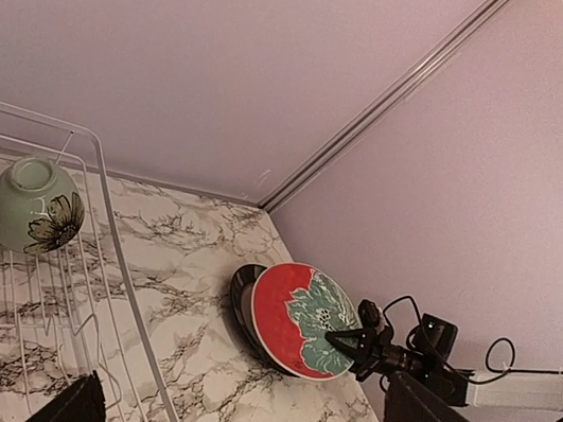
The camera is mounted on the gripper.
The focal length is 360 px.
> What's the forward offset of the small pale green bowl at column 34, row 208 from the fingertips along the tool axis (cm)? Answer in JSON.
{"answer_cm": 22.8}
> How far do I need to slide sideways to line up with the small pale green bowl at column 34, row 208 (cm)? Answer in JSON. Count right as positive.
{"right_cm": -20.7}
